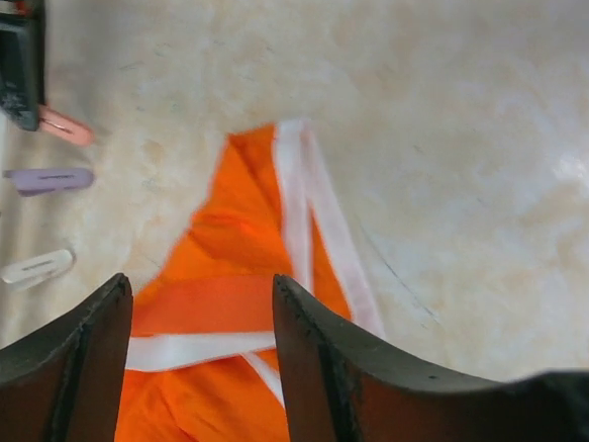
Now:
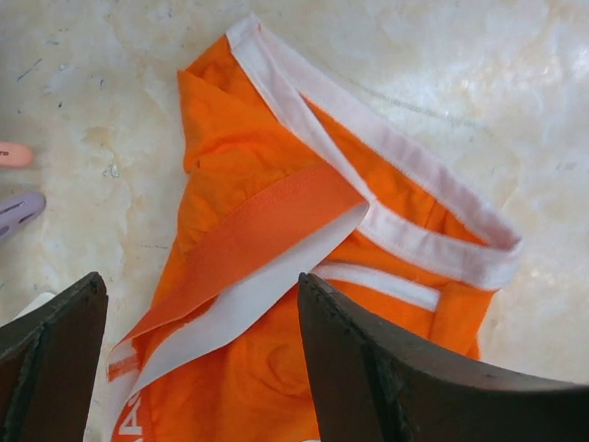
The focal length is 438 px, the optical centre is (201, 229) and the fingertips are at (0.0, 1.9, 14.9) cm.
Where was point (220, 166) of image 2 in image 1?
[213, 235]
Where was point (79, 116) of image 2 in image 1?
[147, 126]
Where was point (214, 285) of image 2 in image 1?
[161, 326]
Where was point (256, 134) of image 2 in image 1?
[256, 223]
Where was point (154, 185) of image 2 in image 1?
[173, 212]
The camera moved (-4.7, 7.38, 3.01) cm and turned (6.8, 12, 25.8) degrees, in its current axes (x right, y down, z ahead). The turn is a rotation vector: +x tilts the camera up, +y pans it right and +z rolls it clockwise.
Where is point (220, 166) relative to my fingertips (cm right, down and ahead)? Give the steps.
In image 1: (213, 235)
Lens distortion: small
Without the rotation = (213, 235) rotated by (-6.8, -12, -25.8) degrees = (136, 301)
Shift in y = 301 - 166 = 135 px
Pixels from centre = 301 - 229 = 72 px
Depth = (focal length * move down - pixels from centre * move ahead) / shift = (438 * 7.38 - 72 * 3.01) / 135 = (3232.44 - 216.72) / 135 = 3015.72 / 135 = 22.3 cm
Right of the camera = (x - centre x) * depth / focal length = (220 - 201) * 22.3 / 438 = 1.0 cm
Down from the camera = (y - centre y) * depth / focal length = (166 - 229) * 22.3 / 438 = -3.2 cm
Offset = (right, down, depth) - fingertips = (1.0, -3.2, 22.3) - (0.0, 1.9, 14.9) = (1.0, -5.1, 7.4) cm
Between the fingers? no
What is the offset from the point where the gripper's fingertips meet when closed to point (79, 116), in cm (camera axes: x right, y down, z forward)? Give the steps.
In image 1: (147, 126)
Lens distortion: small
Without the rotation = (147, 126) rotated by (-6.8, -12, -25.8) degrees = (24, 230)
Shift in y = 230 - 116 = 114 px
Pixels from centre = 230 - 229 = 1 px
Depth = (focal length * move down - pixels from centre * move ahead) / shift = (438 * 7.38 - 1 * 3.01) / 114 = (3232.44 - 3.01) / 114 = 3229.43 / 114 = 28.3 cm
Right of the camera = (x - centre x) * depth / focal length = (79 - 201) * 28.3 / 438 = -7.9 cm
Down from the camera = (y - centre y) * depth / focal length = (116 - 229) * 28.3 / 438 = -7.3 cm
Offset = (right, down, depth) - fingertips = (-7.9, -7.3, 28.3) - (0.0, 1.9, 14.9) = (-7.9, -9.2, 13.4) cm
Between the fingers? no
